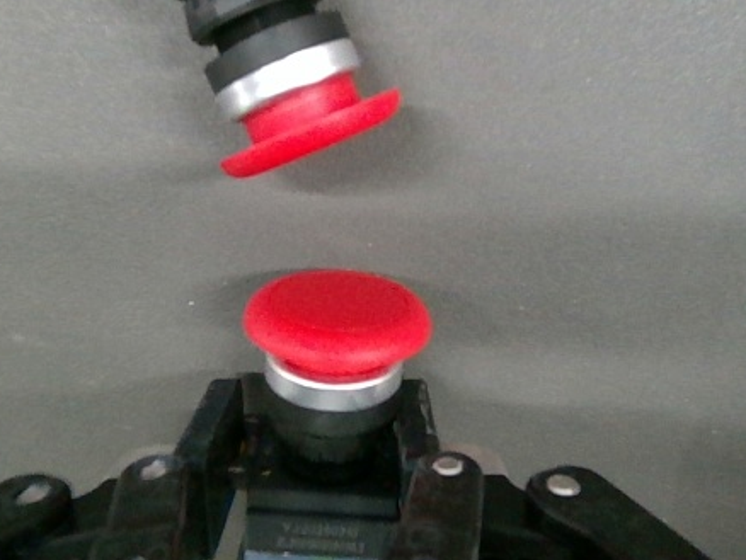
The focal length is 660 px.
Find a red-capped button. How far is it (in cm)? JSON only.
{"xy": [339, 325], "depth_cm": 13.3}
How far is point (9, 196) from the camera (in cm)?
15.6
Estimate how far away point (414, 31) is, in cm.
14.8
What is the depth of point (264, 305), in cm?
14.1
